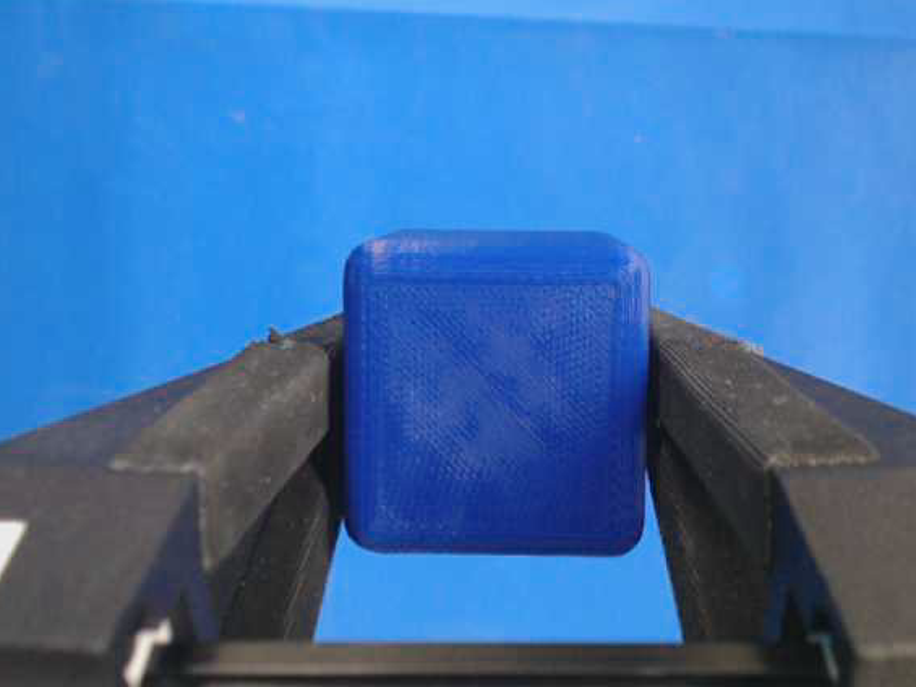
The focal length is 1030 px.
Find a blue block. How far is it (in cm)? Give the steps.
Pixel: (496, 391)
Opposite edges: (492, 553), (497, 232)
Apparent size = sqrt((497 - 492)^2 + (553 - 232)^2) = 321 px
Actual size: about 4.1 cm
Distance = focal length * actual size / apparent size = 1030 * 4.1 / 321 = 13.2 cm
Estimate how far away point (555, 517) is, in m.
0.130
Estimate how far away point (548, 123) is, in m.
0.358
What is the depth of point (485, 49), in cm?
35.7
